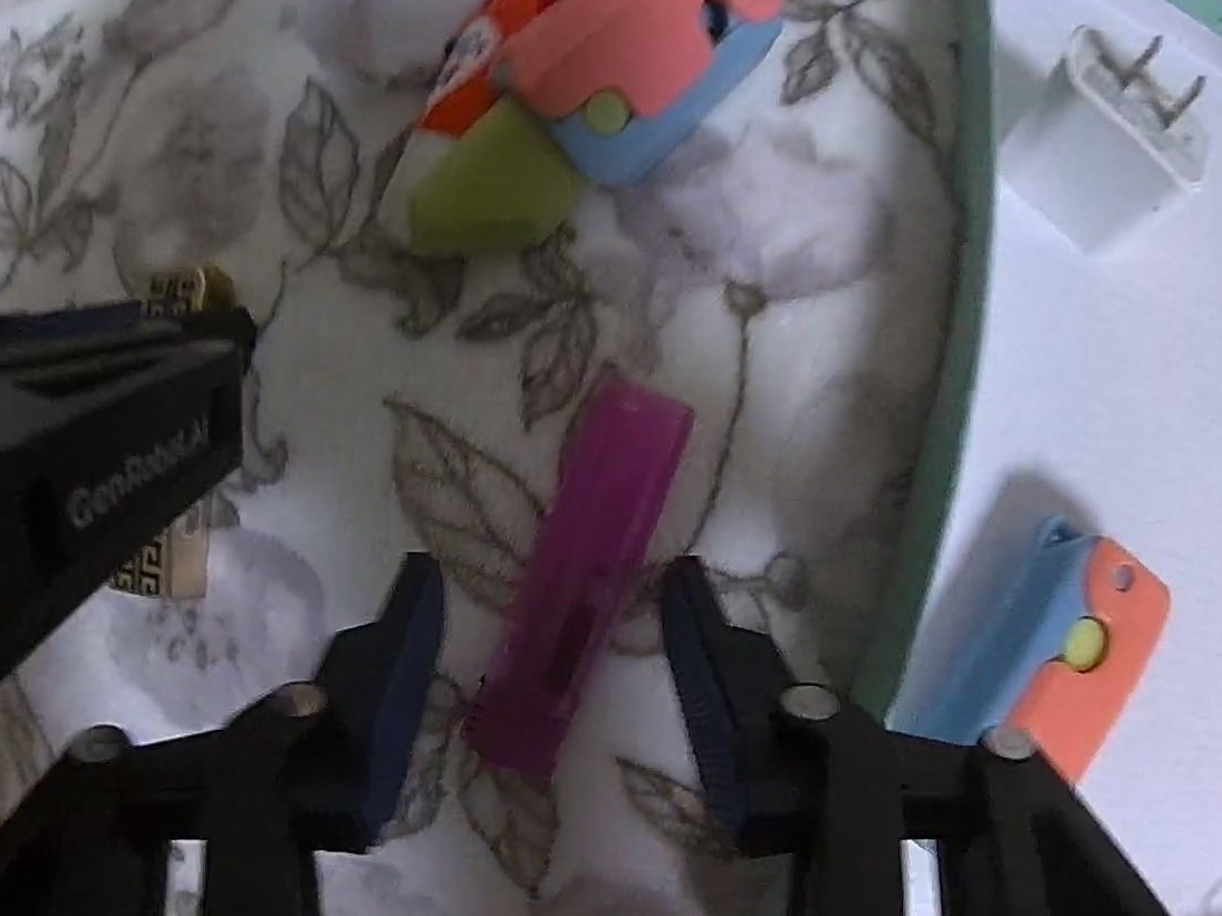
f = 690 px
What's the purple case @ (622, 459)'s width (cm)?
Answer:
2.0 centimetres.
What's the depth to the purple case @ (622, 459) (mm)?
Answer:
131 millimetres.
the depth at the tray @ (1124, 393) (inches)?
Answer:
4.8 inches.
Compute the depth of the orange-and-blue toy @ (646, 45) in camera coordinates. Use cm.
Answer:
13.1 centimetres.
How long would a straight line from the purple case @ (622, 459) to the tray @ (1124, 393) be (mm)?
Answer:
125 millimetres.
